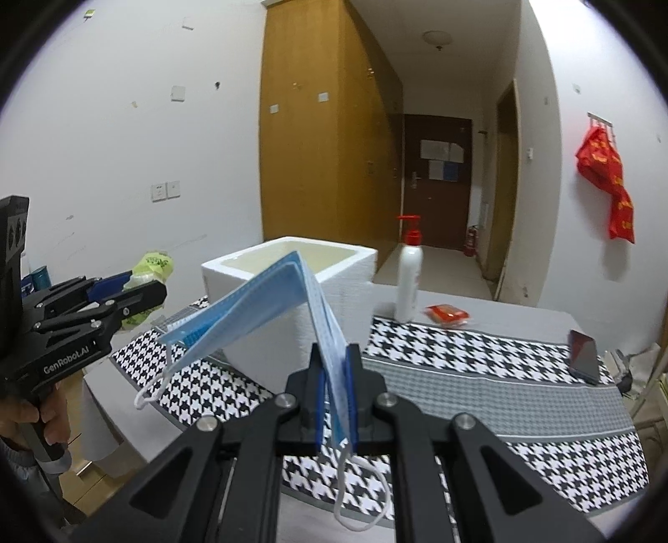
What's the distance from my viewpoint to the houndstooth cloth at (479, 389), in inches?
Roughly 11.8in from the viewpoint.
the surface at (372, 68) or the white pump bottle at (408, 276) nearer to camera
The white pump bottle at (408, 276) is nearer.
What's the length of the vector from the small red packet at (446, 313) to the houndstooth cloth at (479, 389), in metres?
roughly 0.181m
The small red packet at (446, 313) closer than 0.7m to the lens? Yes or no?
yes
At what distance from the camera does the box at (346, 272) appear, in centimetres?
Depth: 28.7cm.
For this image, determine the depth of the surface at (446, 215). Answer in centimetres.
349.8cm.
